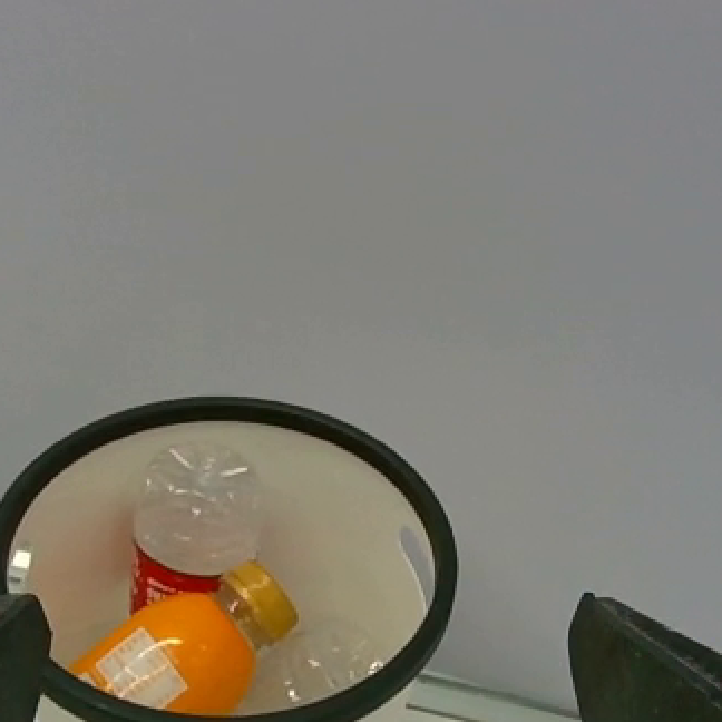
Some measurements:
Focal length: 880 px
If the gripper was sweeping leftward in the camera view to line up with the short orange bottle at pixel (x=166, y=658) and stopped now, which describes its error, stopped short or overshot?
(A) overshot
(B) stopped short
B
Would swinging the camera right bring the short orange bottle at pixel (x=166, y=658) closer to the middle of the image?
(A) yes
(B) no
B
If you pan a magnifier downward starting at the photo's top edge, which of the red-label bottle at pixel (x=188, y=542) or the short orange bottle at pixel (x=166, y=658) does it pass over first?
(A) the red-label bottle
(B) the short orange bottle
A
